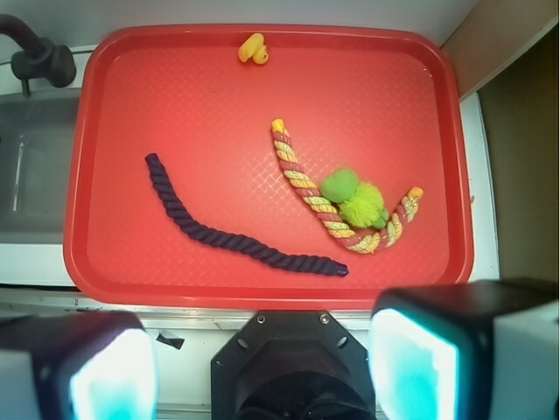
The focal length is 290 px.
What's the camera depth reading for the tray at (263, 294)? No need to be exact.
273mm
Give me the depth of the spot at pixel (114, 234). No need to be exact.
289mm
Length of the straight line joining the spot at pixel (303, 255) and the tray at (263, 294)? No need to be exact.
52mm
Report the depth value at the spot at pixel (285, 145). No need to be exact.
282mm
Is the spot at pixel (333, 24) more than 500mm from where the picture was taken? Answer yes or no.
No
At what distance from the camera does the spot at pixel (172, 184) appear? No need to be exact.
294mm
